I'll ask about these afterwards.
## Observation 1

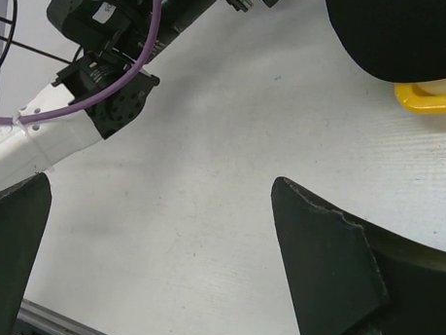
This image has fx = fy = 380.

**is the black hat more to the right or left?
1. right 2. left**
1.

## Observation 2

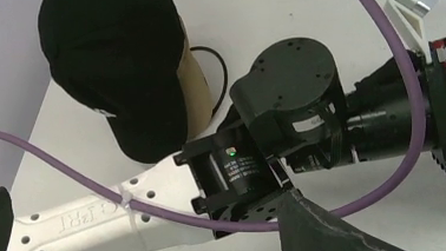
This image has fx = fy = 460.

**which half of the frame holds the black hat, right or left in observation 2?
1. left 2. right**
1.

